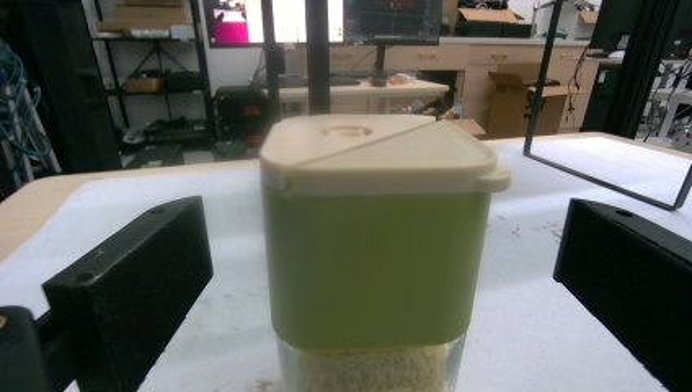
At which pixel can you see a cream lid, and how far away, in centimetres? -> [372, 160], 8.1 cm
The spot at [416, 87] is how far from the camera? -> approximately 146.1 cm
